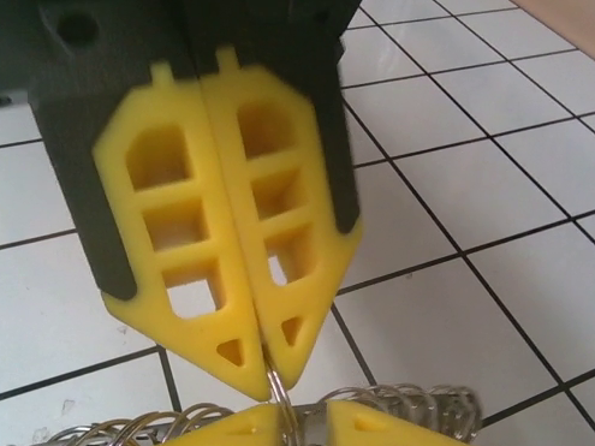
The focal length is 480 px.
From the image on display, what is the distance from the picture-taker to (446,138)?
0.402 m

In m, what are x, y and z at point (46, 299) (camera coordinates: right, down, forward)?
(-0.143, 0.044, 0.267)

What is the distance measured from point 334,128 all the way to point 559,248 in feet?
0.970

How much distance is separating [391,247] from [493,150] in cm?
14.8

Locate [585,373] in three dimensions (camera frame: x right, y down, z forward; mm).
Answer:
(165, 86, 265)

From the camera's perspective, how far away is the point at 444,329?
0.908 feet

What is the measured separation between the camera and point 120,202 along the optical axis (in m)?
0.081

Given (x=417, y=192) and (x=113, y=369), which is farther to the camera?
(x=417, y=192)

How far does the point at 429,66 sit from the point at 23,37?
0.448 meters

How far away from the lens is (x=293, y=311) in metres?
0.094

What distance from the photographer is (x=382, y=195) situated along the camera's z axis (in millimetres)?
349

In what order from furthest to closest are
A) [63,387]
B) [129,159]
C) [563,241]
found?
[563,241], [63,387], [129,159]

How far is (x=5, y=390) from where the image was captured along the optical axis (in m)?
0.231

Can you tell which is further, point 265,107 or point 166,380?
point 166,380

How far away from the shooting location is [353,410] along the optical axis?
82mm

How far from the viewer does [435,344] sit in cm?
26.9

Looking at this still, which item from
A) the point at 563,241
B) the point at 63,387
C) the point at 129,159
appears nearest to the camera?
the point at 129,159

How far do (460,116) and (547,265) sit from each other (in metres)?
0.165

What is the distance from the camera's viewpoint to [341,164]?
0.095m

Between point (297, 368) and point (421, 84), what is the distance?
1.345 ft

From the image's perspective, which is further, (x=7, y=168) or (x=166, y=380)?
(x=7, y=168)

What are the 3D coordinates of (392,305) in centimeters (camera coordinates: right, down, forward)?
(5.7, 5.0, 28.5)
